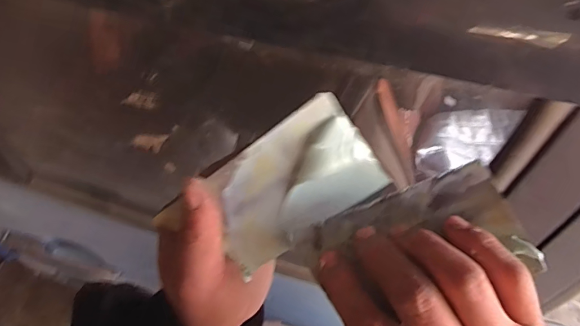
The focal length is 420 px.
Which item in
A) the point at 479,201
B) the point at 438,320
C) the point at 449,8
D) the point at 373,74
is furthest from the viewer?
the point at 373,74

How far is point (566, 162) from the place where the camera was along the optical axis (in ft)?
1.008

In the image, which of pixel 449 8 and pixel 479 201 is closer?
pixel 449 8

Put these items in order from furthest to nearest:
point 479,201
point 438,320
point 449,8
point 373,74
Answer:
point 373,74 > point 479,201 > point 449,8 > point 438,320

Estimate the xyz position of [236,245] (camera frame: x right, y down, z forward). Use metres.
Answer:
(-0.036, 0.056, 0.280)

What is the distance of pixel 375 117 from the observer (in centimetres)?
62.8

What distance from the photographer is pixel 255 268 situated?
0.949 ft

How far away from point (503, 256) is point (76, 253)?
0.722m

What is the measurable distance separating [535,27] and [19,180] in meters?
0.704

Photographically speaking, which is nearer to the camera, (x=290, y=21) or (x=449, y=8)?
(x=449, y=8)

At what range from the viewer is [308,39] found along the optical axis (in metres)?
0.268

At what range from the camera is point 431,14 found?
23.8 centimetres

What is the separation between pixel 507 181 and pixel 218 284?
0.789 feet

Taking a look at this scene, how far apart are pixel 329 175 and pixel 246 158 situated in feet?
0.167

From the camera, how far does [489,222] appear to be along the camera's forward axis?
25.3 centimetres

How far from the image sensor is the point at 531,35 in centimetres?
23.4

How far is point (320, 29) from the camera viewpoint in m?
0.261

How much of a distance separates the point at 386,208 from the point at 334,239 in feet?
0.126

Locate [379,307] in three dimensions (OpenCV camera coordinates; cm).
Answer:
(4.8, 7.9, 22.6)

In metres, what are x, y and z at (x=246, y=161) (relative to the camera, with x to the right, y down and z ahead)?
(-0.026, -0.001, 0.252)

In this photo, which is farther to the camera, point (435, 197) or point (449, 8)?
point (435, 197)

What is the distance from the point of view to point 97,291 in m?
0.396

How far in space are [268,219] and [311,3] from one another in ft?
0.448
